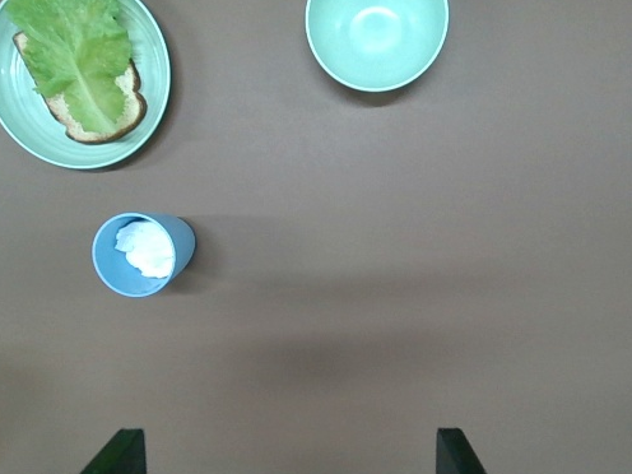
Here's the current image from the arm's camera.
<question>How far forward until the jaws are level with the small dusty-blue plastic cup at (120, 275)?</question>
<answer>0.343 metres.</answer>
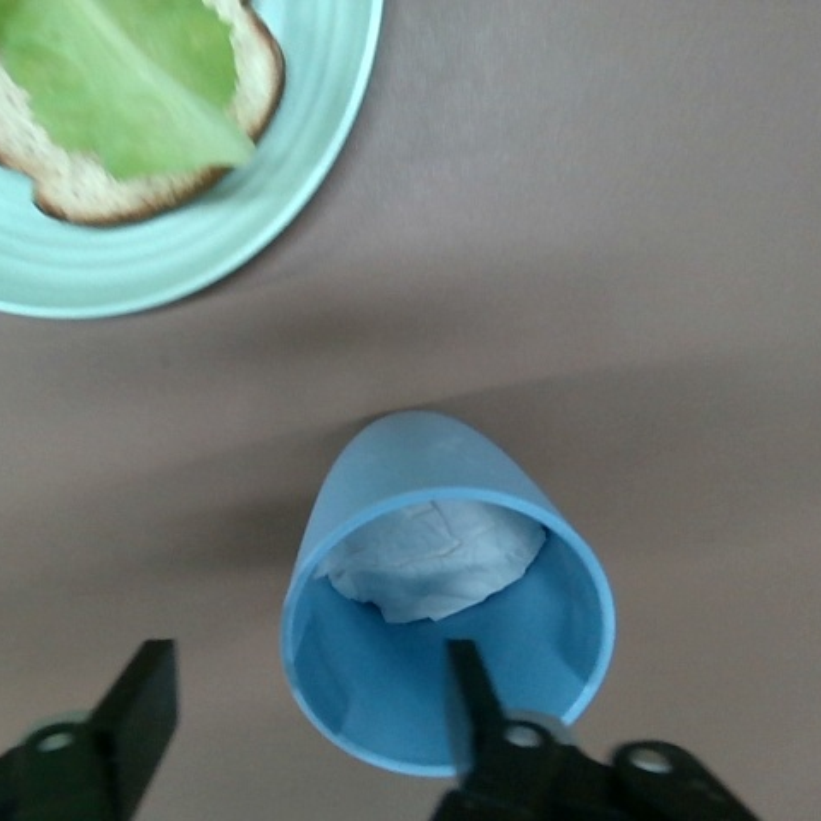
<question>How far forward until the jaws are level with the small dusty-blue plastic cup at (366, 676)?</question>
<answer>0.027 metres.</answer>
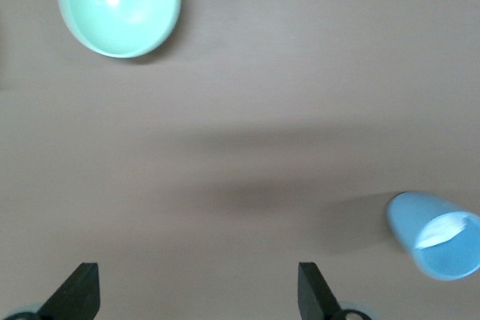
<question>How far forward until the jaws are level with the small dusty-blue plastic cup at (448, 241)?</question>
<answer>0.251 metres.</answer>
